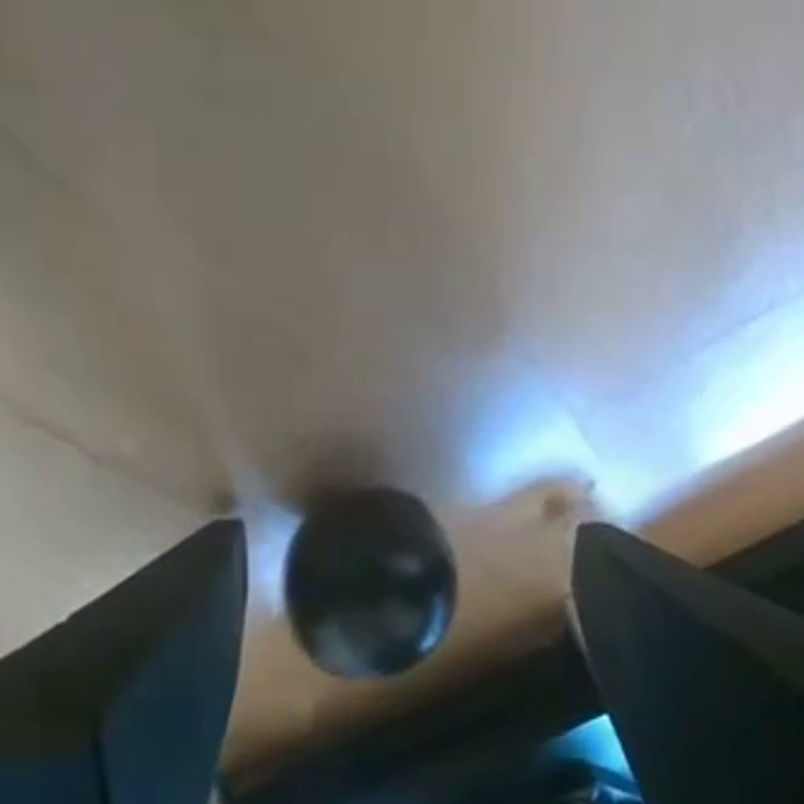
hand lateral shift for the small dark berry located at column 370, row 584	8 mm to the left
